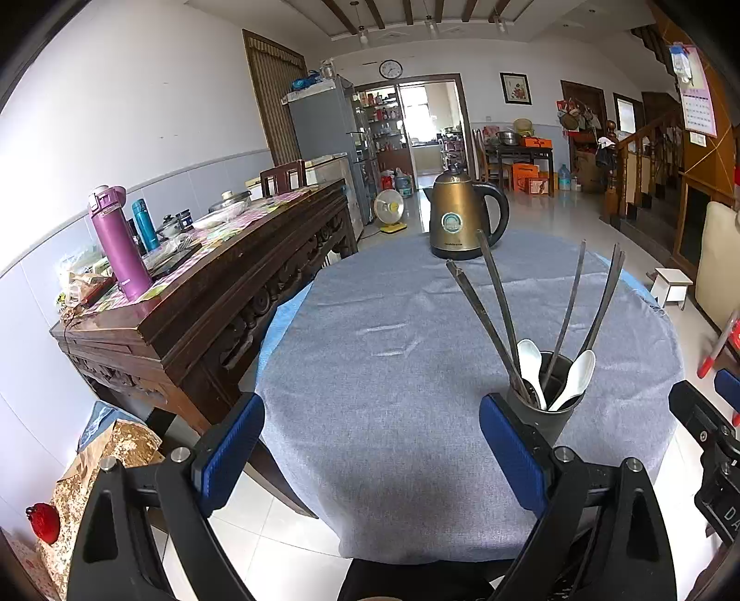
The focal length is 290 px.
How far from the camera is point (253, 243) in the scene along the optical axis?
541 millimetres

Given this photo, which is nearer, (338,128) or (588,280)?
(588,280)

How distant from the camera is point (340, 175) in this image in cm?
223.9

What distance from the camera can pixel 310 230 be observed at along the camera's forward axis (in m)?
0.794

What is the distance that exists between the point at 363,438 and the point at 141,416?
1.365 metres

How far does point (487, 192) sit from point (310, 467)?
26.90 inches

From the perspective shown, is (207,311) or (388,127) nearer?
(207,311)

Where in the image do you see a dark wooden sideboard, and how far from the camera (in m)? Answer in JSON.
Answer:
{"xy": [208, 286], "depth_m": 0.420}

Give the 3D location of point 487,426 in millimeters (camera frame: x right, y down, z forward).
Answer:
(48, 44, 102)

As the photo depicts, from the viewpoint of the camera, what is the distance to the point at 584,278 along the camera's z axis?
51.2 cm

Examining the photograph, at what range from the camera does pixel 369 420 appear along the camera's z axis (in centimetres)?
35.7

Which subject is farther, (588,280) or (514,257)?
(514,257)

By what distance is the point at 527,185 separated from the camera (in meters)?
3.448

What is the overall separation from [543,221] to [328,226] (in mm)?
2628

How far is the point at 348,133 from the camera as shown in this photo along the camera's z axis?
8.398ft

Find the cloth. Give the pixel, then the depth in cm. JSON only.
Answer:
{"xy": [370, 351], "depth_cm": 47.3}

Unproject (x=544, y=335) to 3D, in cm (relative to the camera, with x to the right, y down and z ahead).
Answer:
(29.3, 2.9, 41.2)

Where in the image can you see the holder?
(548, 407)

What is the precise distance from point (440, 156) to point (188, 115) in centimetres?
427.2

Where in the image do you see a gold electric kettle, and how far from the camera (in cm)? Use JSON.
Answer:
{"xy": [455, 217], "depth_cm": 63.3}

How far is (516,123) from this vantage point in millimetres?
3284
